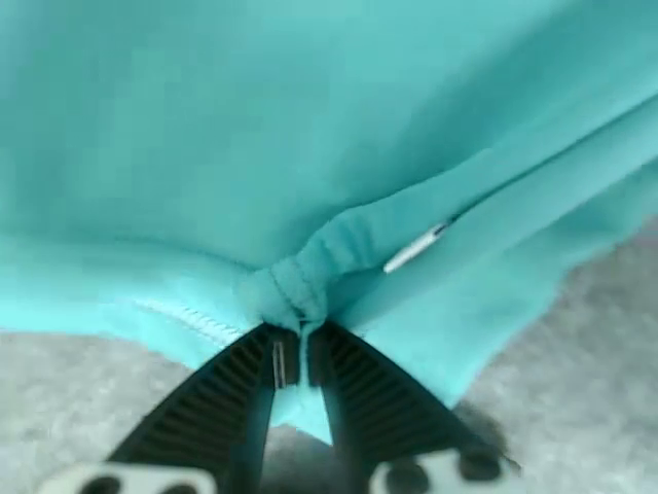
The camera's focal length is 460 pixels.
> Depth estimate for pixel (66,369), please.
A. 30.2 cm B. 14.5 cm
B. 14.5 cm
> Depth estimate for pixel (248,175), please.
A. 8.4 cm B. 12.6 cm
B. 12.6 cm
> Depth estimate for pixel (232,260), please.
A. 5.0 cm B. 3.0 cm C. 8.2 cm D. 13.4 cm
D. 13.4 cm
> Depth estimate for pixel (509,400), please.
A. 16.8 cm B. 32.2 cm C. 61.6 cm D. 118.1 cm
A. 16.8 cm
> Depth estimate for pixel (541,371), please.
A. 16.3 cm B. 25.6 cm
A. 16.3 cm
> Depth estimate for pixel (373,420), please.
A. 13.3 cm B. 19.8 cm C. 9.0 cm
C. 9.0 cm
